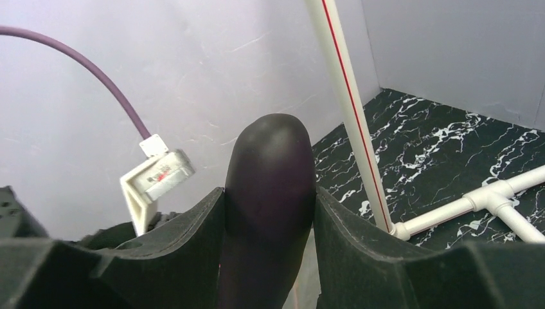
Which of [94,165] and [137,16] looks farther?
[94,165]

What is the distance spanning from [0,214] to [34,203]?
20.68 inches

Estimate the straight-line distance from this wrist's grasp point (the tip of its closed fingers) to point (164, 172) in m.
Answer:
0.10

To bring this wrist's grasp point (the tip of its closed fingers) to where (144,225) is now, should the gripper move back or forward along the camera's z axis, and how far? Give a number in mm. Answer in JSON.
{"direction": "forward", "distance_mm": 50}

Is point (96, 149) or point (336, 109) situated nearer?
point (96, 149)

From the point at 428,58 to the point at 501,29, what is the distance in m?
0.17

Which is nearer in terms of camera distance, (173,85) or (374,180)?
(374,180)

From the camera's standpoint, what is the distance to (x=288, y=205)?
12.3 centimetres

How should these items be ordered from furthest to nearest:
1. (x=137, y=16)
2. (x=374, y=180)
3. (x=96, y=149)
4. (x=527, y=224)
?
(x=96, y=149), (x=137, y=16), (x=527, y=224), (x=374, y=180)

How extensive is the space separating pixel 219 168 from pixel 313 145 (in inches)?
10.76

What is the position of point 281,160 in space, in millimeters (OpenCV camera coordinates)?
(4, 1, 121)

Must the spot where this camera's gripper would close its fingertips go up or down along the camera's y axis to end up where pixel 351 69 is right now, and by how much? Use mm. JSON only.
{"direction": "up", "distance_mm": 108}

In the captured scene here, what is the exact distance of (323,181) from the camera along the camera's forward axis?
686 mm

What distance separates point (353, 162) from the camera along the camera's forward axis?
0.69m

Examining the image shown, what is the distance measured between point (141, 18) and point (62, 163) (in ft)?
1.06

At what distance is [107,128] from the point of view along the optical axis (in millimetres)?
564

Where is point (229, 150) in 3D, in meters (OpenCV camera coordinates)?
(-0.113, -0.017, 0.722)

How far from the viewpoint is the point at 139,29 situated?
0.52 meters

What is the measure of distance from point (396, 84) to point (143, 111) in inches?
26.67

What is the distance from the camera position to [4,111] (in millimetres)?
472

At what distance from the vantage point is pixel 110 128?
567mm

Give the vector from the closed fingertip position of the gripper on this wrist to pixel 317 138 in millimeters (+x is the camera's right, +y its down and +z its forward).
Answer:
(132, -75, 661)

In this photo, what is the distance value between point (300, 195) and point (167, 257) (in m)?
0.07

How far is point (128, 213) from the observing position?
0.66 metres

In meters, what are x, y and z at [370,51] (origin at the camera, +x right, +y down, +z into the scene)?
(0.281, -0.304, 0.799)

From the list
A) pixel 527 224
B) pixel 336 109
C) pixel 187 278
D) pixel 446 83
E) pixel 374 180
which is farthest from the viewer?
pixel 336 109

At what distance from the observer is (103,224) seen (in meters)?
0.64
